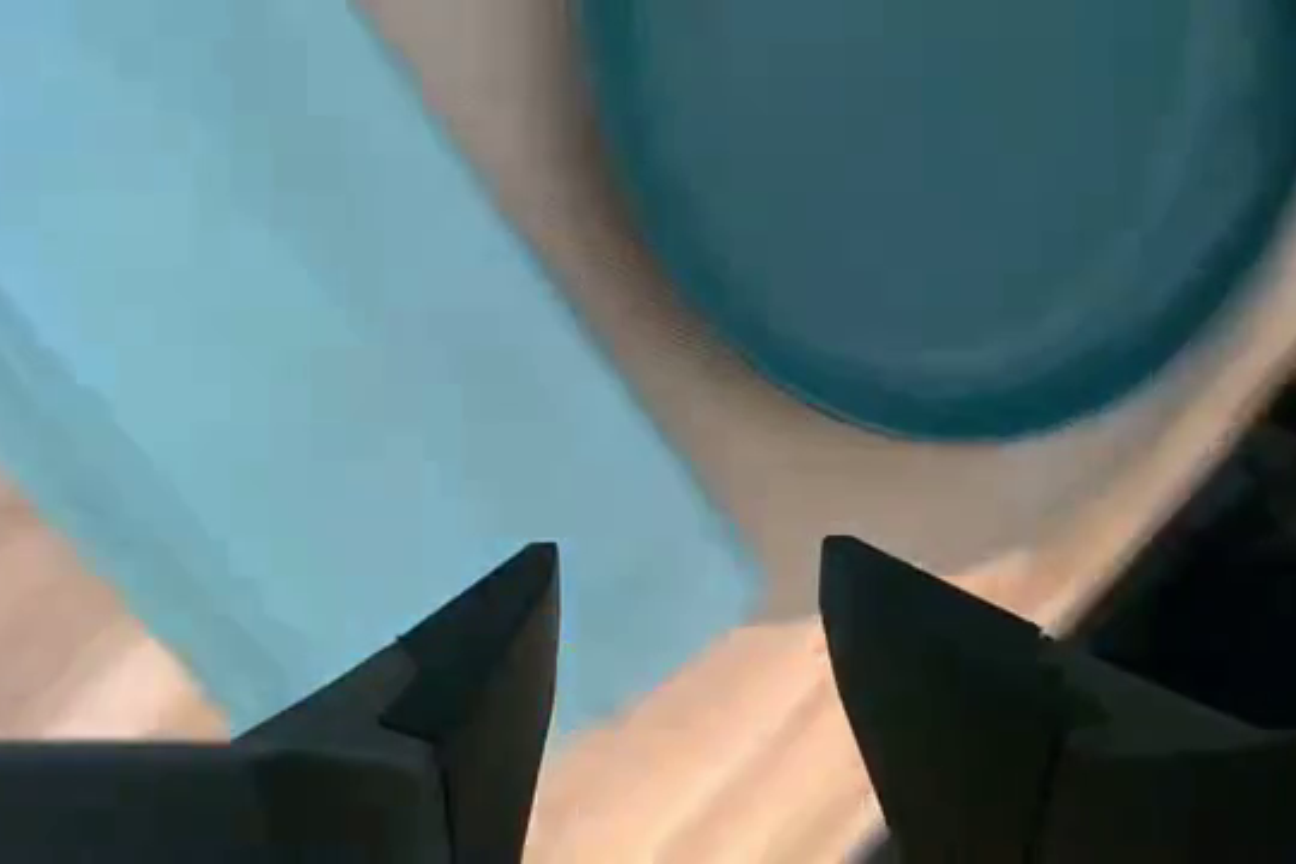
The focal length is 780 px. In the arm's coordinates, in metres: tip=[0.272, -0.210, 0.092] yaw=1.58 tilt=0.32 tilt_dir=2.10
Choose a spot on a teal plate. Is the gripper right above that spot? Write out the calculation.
Teal plate: pixel (963, 190)
Where the gripper would land: (568, 457)
Offset right in the picture ≈ 0.106 m
Offset up in the picture ≈ 0.065 m
Picture right, in the arm's axes = (cos(yaw), sin(yaw)) = (cos(1.58), sin(1.58)) = (-0.009, 1.000)
Picture up, in the arm's axes = (-sin(yaw), cos(yaw)) = (-1.000, -0.009)
Move = offset right × picture right + offset up × picture up = 0.106 × (-0.009, 1.000) + 0.065 × (-1.000, -0.009) = (-0.066, 0.105) m
Goal = tip + move = (0.272, -0.210) + (-0.066, 0.105) = (0.206, -0.105) m
Length of the move = √((-0.066)² + 0.105²) = 0.124 m
Lined up (within 0.02 m)? 0.124 ≥ 0.02, so no
